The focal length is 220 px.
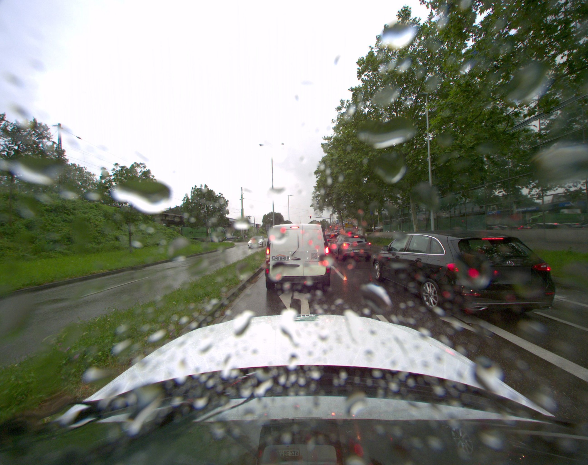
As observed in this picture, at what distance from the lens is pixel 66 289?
31.0 feet

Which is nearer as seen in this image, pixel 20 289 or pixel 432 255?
pixel 432 255

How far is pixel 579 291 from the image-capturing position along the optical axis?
5.52m

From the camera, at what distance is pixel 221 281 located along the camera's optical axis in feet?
19.0

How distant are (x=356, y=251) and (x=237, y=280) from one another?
7068mm

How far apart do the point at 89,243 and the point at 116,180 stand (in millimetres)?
7053

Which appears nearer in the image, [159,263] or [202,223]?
[159,263]

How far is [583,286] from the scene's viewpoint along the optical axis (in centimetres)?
577

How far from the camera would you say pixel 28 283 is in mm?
8063

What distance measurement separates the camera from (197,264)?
13070 mm

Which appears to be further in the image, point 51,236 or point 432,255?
point 51,236

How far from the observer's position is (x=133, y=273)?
42.3 feet

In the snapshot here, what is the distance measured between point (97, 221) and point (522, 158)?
33962 mm

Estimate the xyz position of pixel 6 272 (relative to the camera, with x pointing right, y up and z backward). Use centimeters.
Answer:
(-1302, -181, -982)

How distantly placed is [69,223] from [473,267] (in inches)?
1164

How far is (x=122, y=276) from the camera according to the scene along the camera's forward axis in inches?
487

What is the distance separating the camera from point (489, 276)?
3556mm

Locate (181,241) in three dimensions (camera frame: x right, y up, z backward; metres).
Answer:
(-16.32, -1.36, -30.69)

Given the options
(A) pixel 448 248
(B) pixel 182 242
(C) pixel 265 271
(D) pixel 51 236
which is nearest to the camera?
(A) pixel 448 248

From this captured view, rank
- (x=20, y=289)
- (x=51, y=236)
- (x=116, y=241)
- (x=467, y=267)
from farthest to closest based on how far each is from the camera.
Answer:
(x=116, y=241)
(x=51, y=236)
(x=20, y=289)
(x=467, y=267)

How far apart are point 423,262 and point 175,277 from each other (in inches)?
351

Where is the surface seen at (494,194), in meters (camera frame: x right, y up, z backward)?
(29.41, 5.49, -32.89)

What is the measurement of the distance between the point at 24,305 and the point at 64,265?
5252 mm
